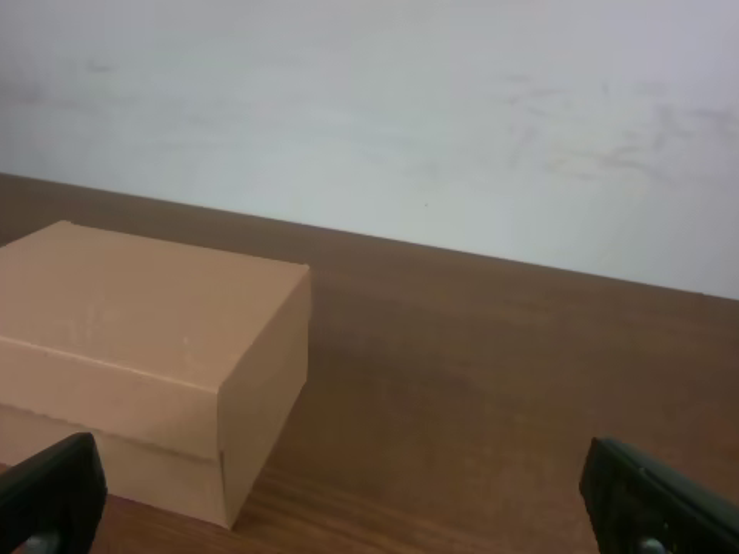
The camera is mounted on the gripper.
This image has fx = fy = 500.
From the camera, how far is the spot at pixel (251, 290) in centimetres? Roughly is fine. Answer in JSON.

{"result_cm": 30}

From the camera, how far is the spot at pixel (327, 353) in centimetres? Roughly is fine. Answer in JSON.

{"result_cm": 42}

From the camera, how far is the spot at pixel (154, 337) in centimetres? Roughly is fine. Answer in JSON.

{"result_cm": 25}

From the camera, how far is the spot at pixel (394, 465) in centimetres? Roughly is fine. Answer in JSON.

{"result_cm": 32}

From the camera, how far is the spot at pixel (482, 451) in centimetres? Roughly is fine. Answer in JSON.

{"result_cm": 34}

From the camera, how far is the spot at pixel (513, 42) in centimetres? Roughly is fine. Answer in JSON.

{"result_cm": 52}

